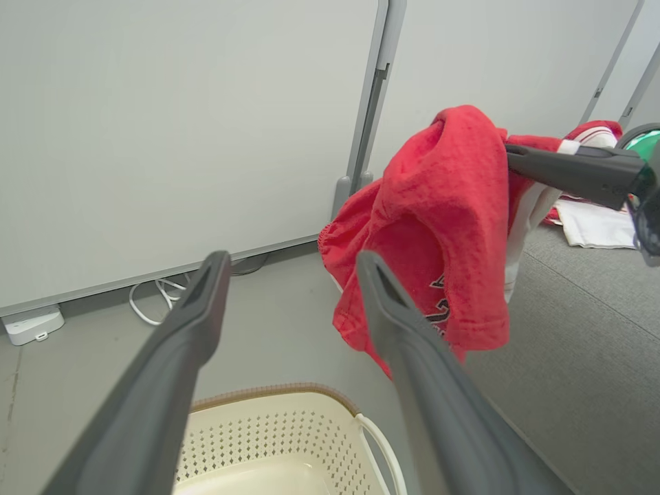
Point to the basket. (278, 426)
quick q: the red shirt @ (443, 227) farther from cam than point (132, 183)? no
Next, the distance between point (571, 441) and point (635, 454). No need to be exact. 64 mm
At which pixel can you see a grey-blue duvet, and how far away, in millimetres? I can't spot any grey-blue duvet.
